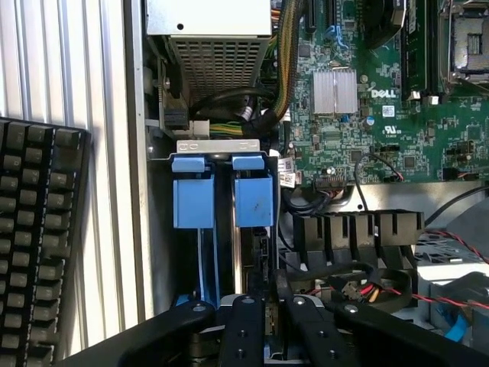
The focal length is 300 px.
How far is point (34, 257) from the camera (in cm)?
28.4
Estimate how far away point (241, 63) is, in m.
0.186
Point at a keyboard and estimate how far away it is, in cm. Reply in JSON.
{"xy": [38, 244], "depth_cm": 28.5}
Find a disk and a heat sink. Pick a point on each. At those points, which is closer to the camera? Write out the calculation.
Disk: at (254, 199), depth: about 16.4 cm
Heat sink: at (335, 92), depth: about 29.7 cm
Comparison: 16.4 < 29.7
Closer: disk
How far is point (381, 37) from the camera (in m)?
0.259
